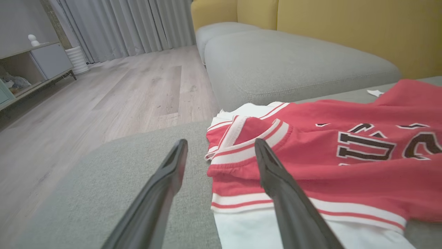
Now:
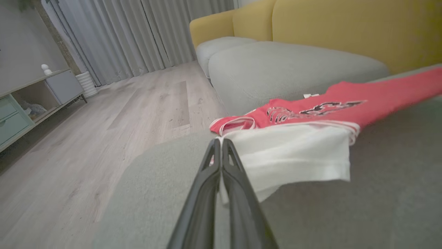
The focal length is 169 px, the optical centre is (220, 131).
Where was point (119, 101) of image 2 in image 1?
[109, 81]
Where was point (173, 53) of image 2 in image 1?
[173, 34]
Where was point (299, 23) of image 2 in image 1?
[307, 13]
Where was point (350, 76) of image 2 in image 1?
[356, 77]
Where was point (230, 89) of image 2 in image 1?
[221, 78]
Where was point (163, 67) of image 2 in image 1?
[161, 49]
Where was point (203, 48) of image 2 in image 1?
[202, 32]
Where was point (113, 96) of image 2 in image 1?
[104, 75]
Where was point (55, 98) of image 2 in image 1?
[40, 72]
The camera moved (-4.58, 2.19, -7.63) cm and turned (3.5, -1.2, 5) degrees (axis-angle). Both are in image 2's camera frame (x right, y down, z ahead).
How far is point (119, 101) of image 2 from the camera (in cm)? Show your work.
In image 1: (109, 81)
Lens distortion: small
Without the rotation = (109, 81) rotated by (-3.5, 1.2, -5) degrees = (112, 102)
Disparity in x = 112 - 119 = -7 px, too small to triangulate
Depth by eye ≈ 208.9 cm
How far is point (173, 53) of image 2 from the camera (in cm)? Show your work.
In image 1: (173, 34)
Lens distortion: small
Without the rotation = (173, 34) rotated by (-3.5, 1.2, -5) degrees = (171, 52)
Disparity in x = 171 - 173 = -2 px, too small to triangulate
Depth by eye ≈ 324.0 cm
